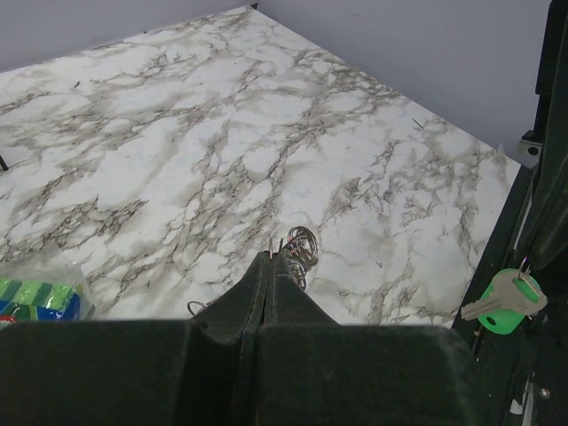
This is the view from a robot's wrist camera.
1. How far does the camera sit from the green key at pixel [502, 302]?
That's 0.185 metres.
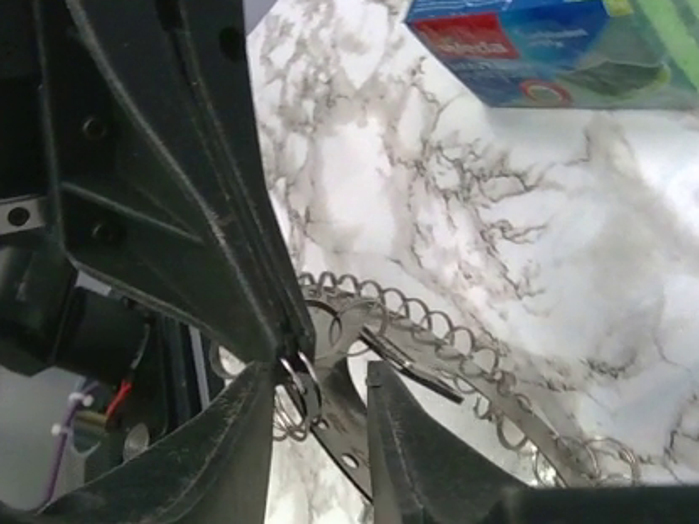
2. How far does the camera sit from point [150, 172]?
That's 0.166 metres.
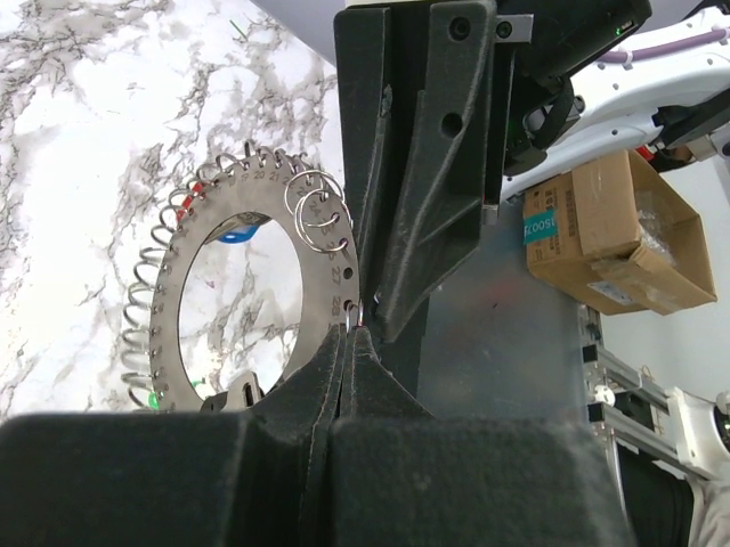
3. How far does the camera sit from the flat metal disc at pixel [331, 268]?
That's 0.163 metres.
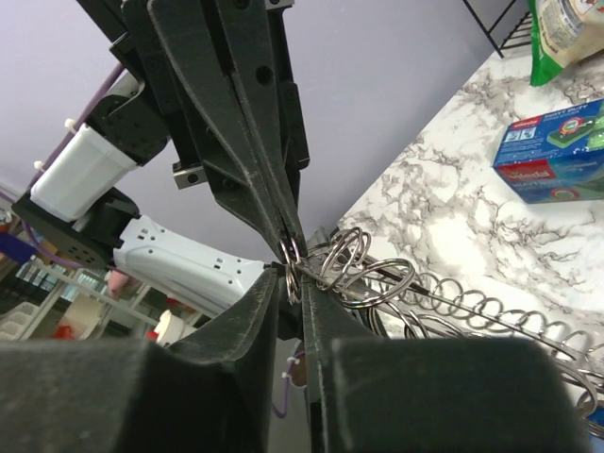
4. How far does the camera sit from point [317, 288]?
That's 0.118 metres.
